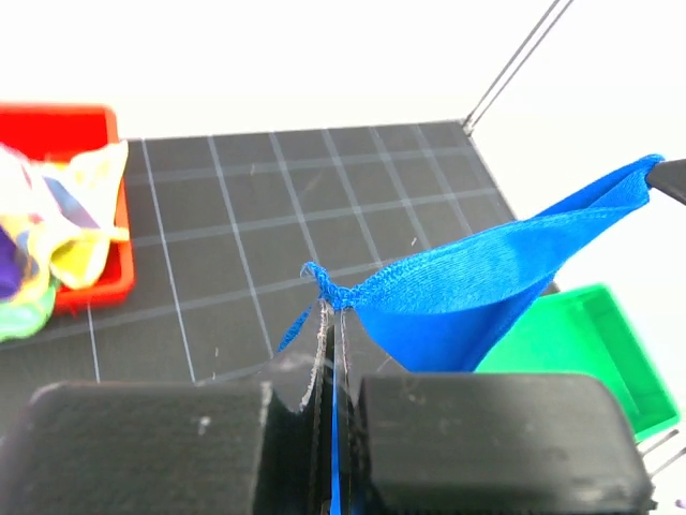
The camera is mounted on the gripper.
Q: What is the true 3D distance from the point at (396, 48) to the point at (636, 425)?
A: about 745 mm
Q: What's the depth of the point at (376, 350) in this frame?
A: about 97 mm
Q: What's the range from the camera to the point at (309, 197)?
A: about 722 mm
Q: How far is it from the point at (376, 350) over to the point at (659, 288)?
A: about 798 mm
Q: How far away does the point at (636, 425) sit from the point where this was shot?
A: about 679 mm
Q: Is the point at (112, 390) less than 20 mm away from where the picture was taken?
A: nope
